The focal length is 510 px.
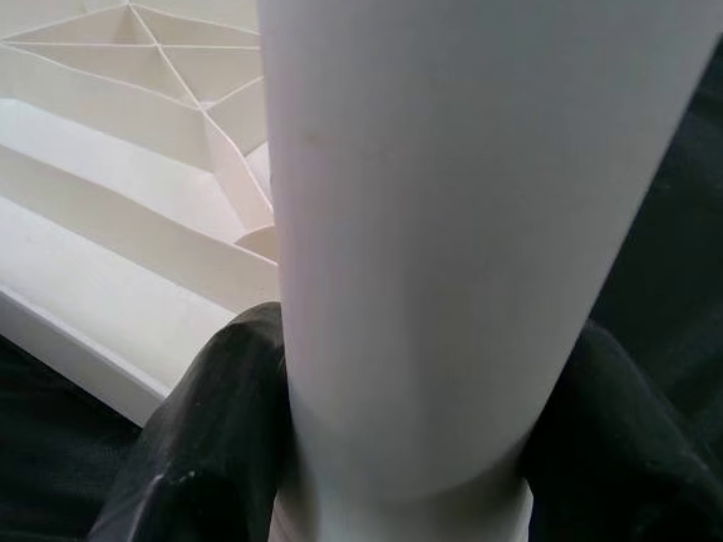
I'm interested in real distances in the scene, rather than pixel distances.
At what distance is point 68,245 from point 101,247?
1.2cm

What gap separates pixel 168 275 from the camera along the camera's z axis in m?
0.19

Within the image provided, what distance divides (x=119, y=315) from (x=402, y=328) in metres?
0.15

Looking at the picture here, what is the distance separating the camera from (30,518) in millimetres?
137

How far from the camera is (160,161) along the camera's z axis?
0.751 feet

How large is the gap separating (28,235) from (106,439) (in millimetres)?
91

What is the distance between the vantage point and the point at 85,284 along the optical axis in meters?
0.18

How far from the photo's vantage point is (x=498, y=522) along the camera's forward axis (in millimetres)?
72

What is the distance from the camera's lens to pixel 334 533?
7.1cm

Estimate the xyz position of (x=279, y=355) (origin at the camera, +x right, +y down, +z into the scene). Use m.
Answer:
(-0.011, 0.011, 0.067)

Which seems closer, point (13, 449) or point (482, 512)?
point (482, 512)

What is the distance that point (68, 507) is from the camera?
0.457 feet

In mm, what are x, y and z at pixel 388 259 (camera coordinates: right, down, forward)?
(3, -1, 50)

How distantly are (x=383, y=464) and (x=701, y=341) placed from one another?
185 millimetres

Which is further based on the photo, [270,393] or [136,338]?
[136,338]

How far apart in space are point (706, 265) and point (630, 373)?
0.21m

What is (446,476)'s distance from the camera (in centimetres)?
6.2

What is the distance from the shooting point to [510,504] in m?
0.07

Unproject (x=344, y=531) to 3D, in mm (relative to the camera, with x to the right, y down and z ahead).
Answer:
(-2, 36, 70)

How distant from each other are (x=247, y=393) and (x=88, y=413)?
0.416 ft

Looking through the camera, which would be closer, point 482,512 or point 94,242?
point 482,512
